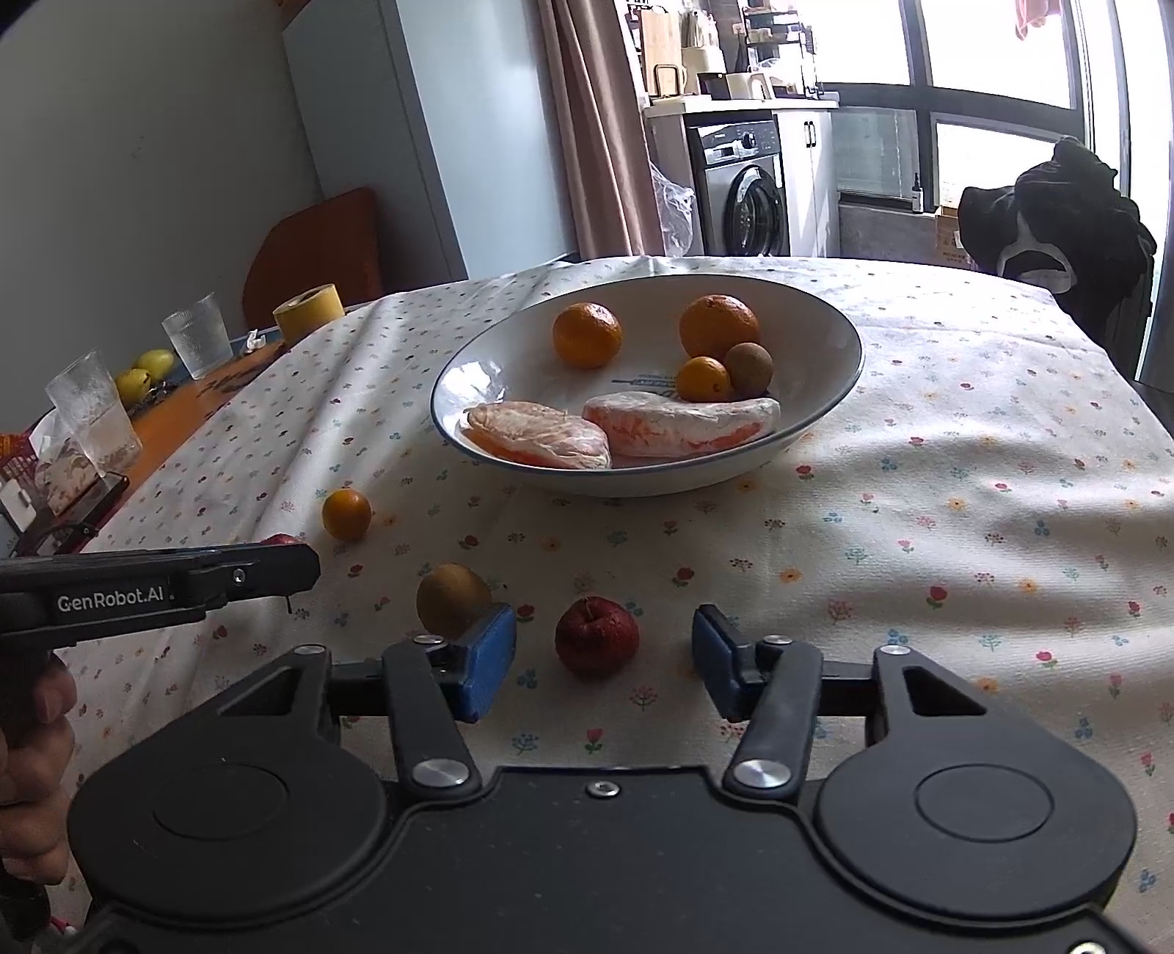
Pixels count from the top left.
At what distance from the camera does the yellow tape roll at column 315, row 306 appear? about 52.9 cm
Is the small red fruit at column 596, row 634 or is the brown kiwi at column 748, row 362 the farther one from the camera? the brown kiwi
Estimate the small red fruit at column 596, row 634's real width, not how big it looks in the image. about 2.5 cm
